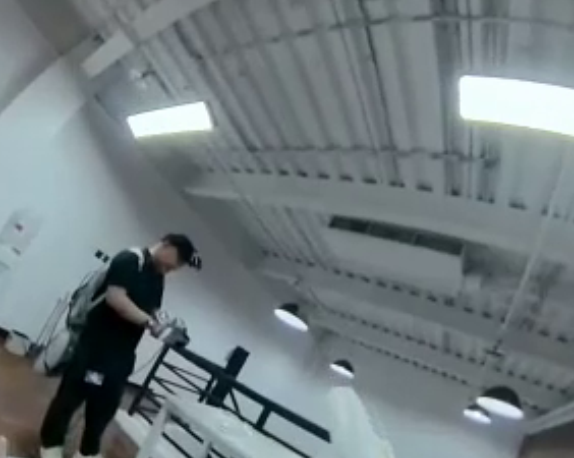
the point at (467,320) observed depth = 2.98 metres.
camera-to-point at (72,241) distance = 3.08 metres.
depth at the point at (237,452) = 1.09 metres.
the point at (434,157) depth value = 2.00 metres.
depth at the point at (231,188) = 3.48 metres.
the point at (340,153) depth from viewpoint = 2.48 metres.
